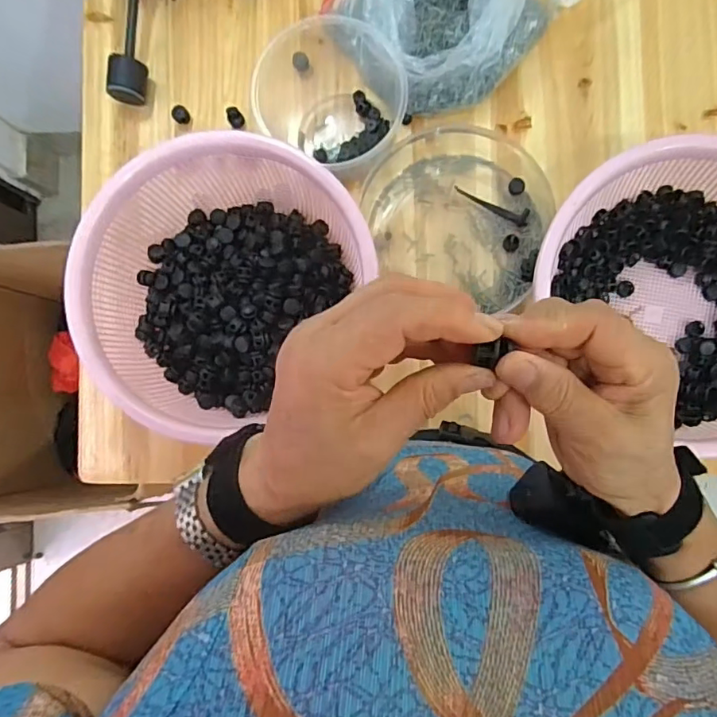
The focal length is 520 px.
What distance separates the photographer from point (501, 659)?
0.586 ft

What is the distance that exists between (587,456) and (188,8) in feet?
2.255

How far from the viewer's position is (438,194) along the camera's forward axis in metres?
0.584

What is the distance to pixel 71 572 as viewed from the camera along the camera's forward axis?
30.4 cm

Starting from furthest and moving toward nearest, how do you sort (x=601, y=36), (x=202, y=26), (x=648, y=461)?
(x=202, y=26), (x=601, y=36), (x=648, y=461)

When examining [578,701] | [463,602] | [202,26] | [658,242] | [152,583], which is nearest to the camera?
[578,701]

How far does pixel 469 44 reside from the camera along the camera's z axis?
526mm

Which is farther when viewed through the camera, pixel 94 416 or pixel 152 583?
pixel 94 416

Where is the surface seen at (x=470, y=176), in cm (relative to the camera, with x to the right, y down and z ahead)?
(12.8, -19.9, 57.9)

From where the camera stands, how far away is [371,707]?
16.3 centimetres

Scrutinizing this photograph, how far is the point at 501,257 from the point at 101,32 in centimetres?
52.9

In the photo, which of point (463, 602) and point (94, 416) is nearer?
point (463, 602)

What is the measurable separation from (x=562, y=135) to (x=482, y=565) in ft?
1.690

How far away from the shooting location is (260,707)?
0.166 meters

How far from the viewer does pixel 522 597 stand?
204 millimetres

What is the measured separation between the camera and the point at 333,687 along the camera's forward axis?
169mm

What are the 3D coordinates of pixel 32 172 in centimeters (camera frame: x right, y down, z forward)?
(-82.0, -47.1, 151.8)

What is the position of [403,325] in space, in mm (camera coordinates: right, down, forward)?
(19, -12, 207)

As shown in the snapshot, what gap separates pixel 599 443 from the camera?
214 mm

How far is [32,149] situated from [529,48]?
135.4cm

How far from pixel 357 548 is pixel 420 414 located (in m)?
0.062

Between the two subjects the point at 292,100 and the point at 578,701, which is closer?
the point at 578,701

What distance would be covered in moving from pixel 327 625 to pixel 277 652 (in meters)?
0.019
